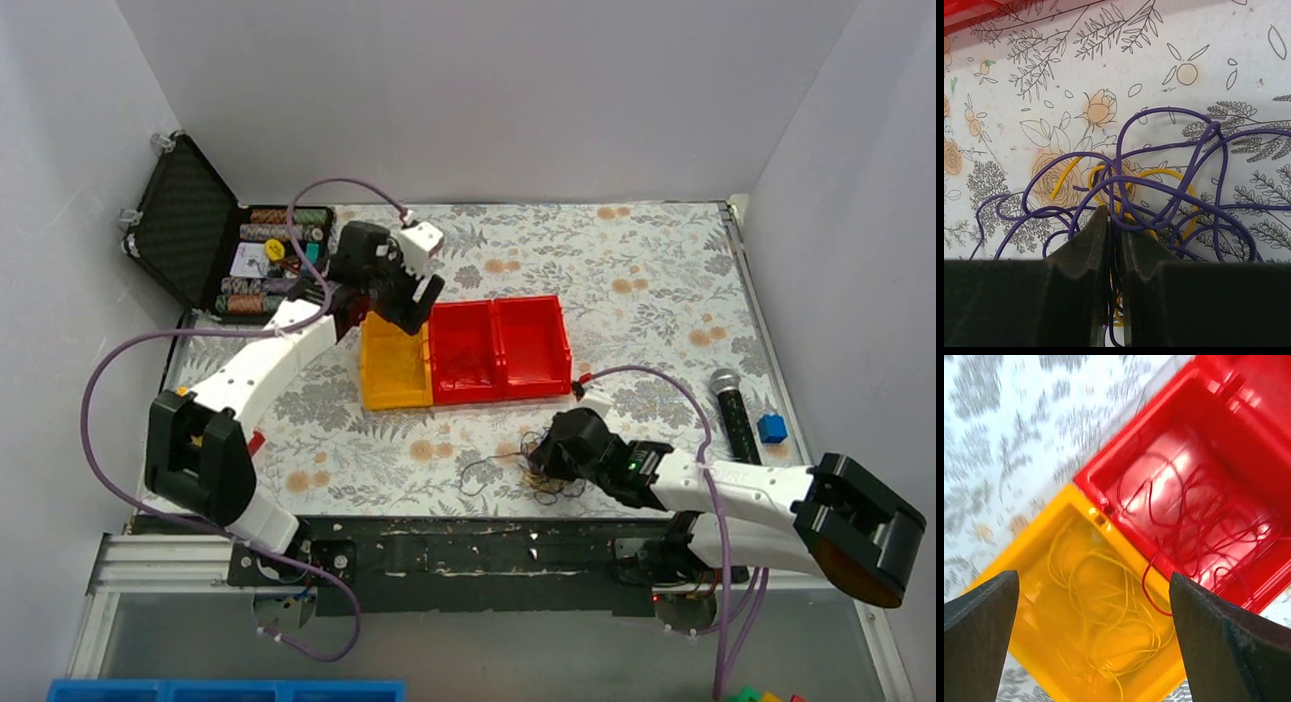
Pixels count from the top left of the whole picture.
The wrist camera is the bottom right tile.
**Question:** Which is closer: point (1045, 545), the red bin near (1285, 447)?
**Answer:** From the camera's viewpoint, the closer of point (1045, 545) and the red bin near (1285, 447) is the red bin near (1285, 447).

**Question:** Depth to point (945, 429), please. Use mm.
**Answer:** Point (945, 429) has a depth from the camera of 311 millimeters.

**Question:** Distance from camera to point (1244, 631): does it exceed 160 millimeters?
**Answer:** no

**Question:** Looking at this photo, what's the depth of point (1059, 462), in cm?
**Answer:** In this image, the depth of point (1059, 462) is roughly 30.7 centimeters.

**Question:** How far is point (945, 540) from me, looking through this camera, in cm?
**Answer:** Point (945, 540) sits 31.0 centimeters from the camera.

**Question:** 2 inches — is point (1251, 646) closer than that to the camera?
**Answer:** no

